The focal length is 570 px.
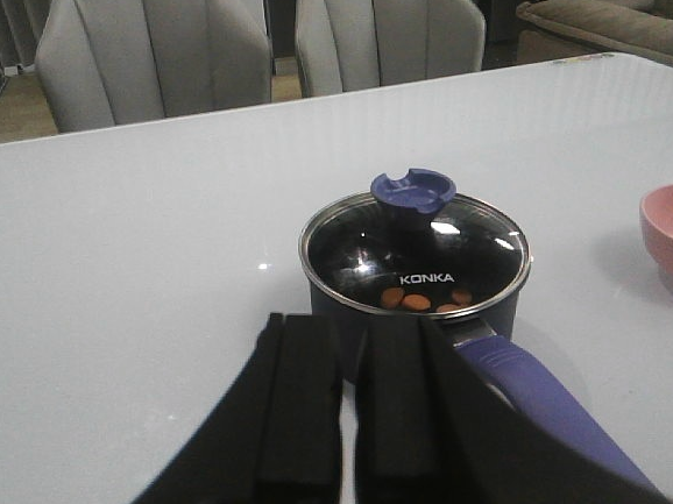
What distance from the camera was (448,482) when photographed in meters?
0.08

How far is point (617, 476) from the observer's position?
0.245 feet

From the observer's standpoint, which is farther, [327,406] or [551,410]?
[551,410]

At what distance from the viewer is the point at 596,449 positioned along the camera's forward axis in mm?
281

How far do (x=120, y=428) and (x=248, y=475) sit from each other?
14.98 inches

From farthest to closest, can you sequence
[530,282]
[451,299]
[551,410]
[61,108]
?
[61,108] > [530,282] > [451,299] > [551,410]

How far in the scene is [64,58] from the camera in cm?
114.8

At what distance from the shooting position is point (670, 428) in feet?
1.28

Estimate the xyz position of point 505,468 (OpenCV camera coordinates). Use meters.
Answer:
(0.022, 0.028, 0.075)

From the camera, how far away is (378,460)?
8.7 centimetres

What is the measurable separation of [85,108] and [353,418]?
1.05 m

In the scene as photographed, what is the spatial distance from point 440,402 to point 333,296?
29.3 cm

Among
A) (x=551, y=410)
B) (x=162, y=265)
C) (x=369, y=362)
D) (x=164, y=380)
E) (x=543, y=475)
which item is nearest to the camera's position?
(x=543, y=475)

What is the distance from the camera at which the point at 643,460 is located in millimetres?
372

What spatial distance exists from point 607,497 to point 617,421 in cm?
37.5

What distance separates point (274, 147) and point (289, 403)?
73.0 centimetres

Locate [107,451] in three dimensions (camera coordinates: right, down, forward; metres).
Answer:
(-0.154, 0.134, 0.400)

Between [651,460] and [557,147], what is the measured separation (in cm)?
48.4

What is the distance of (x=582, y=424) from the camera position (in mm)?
296

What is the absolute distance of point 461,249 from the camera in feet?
1.35

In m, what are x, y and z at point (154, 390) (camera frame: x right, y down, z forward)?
(-0.137, 0.104, 0.442)

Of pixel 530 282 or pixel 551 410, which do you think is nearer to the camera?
pixel 551 410

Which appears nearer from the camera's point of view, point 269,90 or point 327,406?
point 327,406
